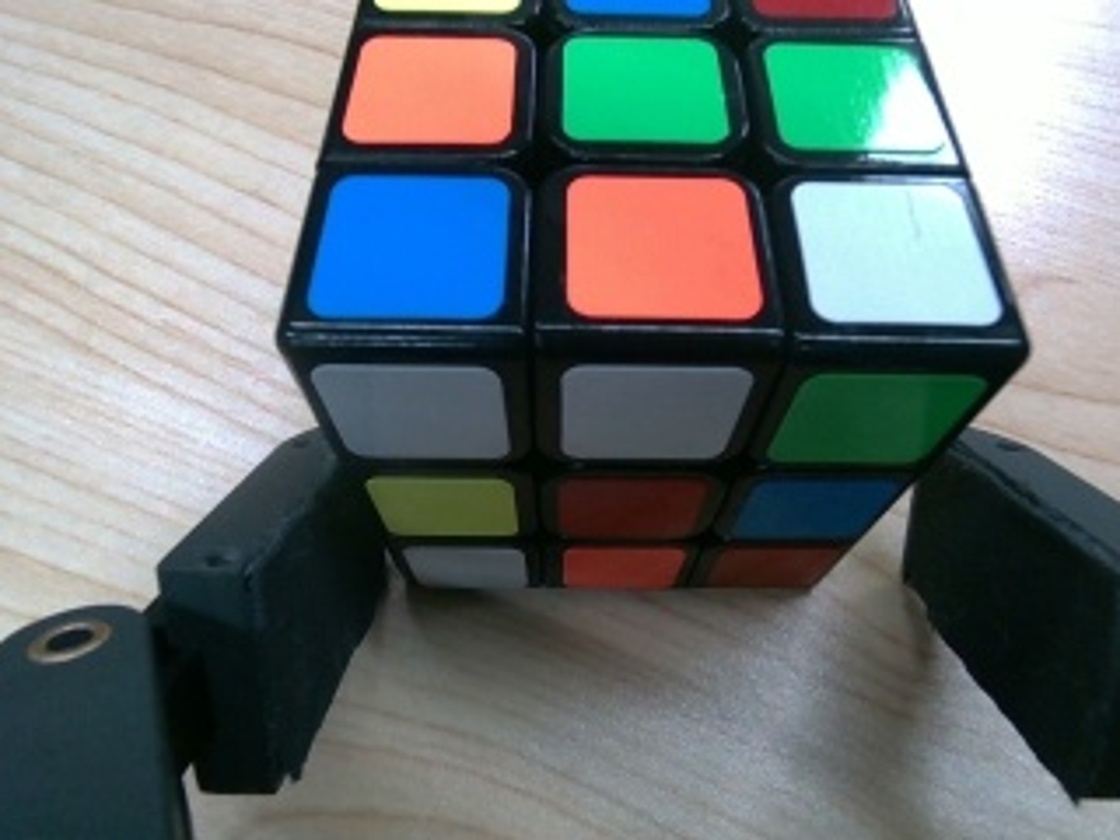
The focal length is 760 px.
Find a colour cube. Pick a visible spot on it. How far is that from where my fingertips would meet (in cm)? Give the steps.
Where the fingertips would meet: at (642, 478), depth ≈ 11.2 cm
Colour cube: at (649, 330), depth ≈ 5.0 cm
Ahead = object depth - fingertip depth = 5.0 - 11.2 = -6.2 cm
Right of the fingertips ≈ -0.5 cm
Down from the fingertips ≈ -1.4 cm
Straight-line distance = √(ahead² + right² + down²) = √((-6.2)² + (-0.5)² + (-1.4)²) = 6.4 cm
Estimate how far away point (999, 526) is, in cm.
7.5
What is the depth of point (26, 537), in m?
0.107
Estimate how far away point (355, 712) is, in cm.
9.6
